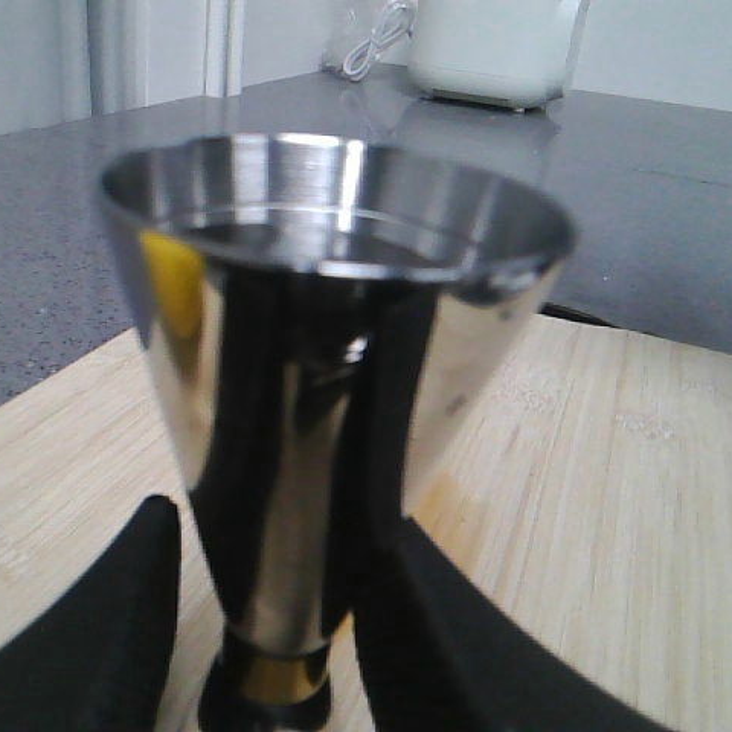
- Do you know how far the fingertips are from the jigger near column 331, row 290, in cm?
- 6.9 centimeters away.
